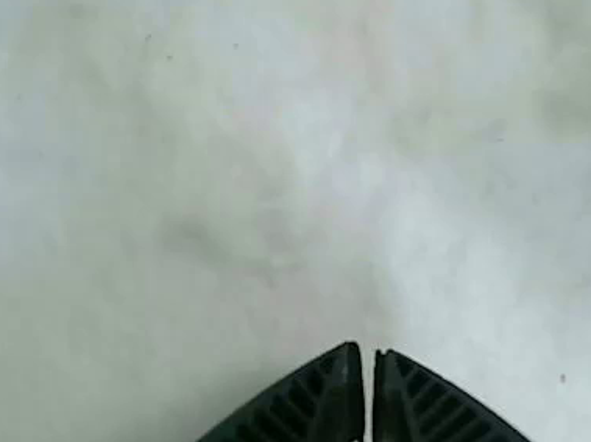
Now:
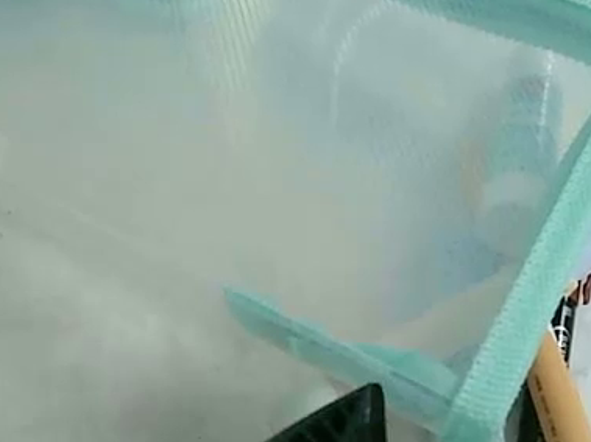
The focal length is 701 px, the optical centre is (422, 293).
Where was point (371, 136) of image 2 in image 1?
out of view
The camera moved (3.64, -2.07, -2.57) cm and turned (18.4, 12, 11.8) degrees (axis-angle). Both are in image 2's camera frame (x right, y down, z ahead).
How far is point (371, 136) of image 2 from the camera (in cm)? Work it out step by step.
In image 1: out of view, so can't triangulate
Estimated depth: about 23.2 cm
